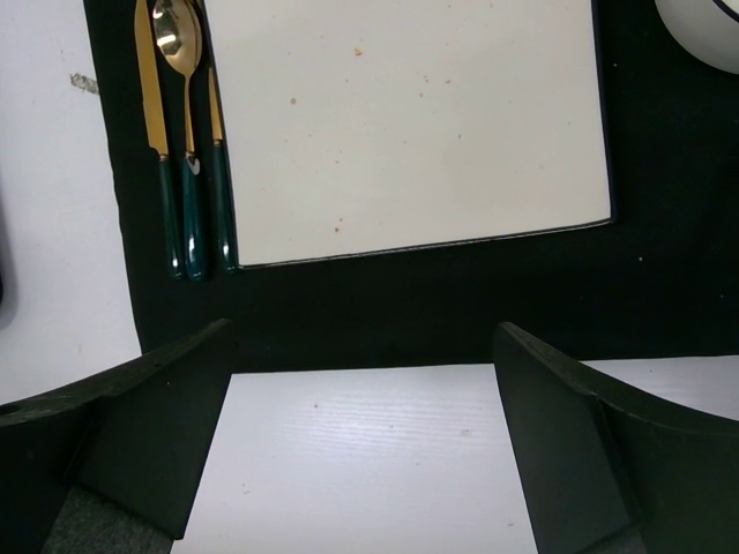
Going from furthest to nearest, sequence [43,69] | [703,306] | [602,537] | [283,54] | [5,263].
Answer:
1. [5,263]
2. [43,69]
3. [283,54]
4. [703,306]
5. [602,537]

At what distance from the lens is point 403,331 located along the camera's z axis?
0.27 metres

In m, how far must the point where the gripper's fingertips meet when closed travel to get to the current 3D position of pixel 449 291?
0.12

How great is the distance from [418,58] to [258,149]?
0.11 metres

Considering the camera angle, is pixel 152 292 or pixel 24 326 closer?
pixel 152 292

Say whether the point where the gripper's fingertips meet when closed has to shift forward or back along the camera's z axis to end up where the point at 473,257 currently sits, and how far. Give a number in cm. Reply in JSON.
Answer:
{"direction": "forward", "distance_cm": 10.2}

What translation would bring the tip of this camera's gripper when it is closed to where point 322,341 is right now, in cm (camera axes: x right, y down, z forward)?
(-3.0, 2.3, 13.6)

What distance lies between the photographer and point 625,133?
0.729 feet

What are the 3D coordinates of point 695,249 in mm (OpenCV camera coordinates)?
(154, -12, 218)

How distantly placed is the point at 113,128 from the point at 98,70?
43mm

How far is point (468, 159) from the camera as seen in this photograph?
24.1 cm

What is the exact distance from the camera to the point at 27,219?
36.6 cm

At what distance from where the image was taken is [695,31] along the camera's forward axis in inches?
7.47

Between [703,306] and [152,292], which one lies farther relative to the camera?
[152,292]

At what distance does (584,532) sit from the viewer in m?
0.08

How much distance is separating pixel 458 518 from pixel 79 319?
0.32 m

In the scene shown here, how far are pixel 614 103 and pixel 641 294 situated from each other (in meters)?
0.10

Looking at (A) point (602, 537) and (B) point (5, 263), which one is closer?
(A) point (602, 537)

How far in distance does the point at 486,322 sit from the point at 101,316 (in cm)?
29.6

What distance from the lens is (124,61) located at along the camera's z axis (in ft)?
1.02

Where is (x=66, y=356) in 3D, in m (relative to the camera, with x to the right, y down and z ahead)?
(-0.259, 0.068, 0.370)

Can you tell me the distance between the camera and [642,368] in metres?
0.24

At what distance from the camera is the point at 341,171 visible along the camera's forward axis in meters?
0.26

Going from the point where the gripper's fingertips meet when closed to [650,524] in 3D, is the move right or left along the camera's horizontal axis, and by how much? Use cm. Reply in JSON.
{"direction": "right", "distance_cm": 4.4}

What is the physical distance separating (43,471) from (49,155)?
1.216 feet

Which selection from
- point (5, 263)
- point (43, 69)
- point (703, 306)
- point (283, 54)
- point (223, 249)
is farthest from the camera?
point (5, 263)

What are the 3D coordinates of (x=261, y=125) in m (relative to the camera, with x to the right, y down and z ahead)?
(-0.072, -0.090, 0.274)
